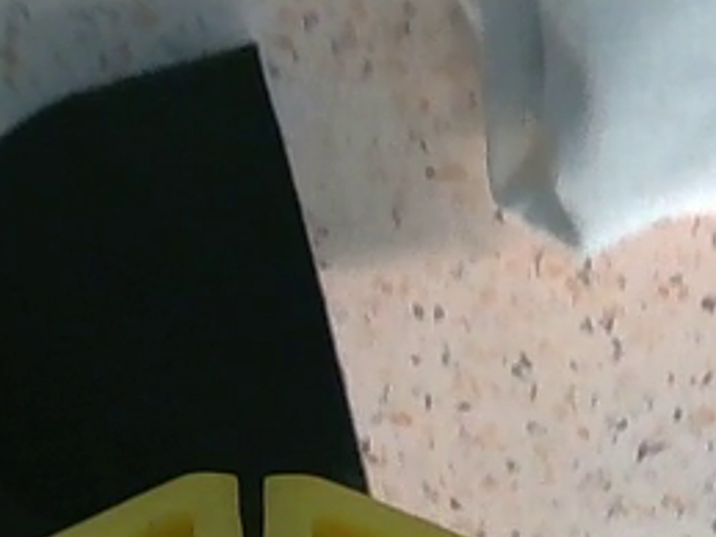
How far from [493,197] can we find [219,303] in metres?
0.042

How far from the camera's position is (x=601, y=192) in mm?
131

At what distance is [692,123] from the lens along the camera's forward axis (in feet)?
0.424

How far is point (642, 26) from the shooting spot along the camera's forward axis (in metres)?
0.123

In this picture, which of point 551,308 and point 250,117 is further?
point 551,308

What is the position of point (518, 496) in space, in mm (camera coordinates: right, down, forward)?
(25, 36, 182)

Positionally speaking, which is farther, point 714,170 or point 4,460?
point 4,460

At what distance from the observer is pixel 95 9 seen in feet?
0.502

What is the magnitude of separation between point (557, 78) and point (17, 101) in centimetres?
7.7

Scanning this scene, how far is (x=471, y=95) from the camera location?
167 mm

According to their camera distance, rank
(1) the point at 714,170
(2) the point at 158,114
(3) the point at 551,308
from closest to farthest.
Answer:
(1) the point at 714,170 → (2) the point at 158,114 → (3) the point at 551,308

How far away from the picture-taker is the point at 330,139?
0.539 ft

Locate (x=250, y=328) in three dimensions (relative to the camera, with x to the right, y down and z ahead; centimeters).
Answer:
(-1.6, 0.8, 15.9)

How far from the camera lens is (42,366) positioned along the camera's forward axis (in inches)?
6.15

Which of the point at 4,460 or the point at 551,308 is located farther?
the point at 551,308

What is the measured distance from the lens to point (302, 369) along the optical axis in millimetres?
161

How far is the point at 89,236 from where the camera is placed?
0.508ft

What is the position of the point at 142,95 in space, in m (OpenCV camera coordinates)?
(-0.031, -0.025, 0.154)

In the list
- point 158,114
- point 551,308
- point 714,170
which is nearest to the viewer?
point 714,170

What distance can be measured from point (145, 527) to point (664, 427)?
4.81 inches

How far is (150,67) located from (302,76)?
0.023 metres

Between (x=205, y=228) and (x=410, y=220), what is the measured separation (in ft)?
0.107

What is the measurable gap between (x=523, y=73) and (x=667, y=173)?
2.5 cm
